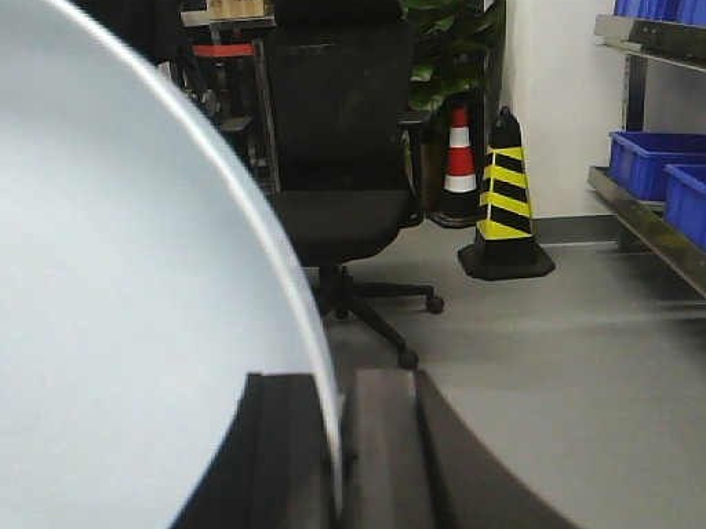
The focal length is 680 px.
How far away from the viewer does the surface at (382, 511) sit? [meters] 0.084 meters, roughly.
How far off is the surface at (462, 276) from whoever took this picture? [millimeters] Around 2601 millimeters.
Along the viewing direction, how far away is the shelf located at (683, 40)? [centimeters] I'd estimate 178.8 centimeters.
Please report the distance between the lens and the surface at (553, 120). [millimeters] Approximately 2636 millimeters.
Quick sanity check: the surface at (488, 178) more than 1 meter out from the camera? Yes.
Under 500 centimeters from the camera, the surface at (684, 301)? Yes.
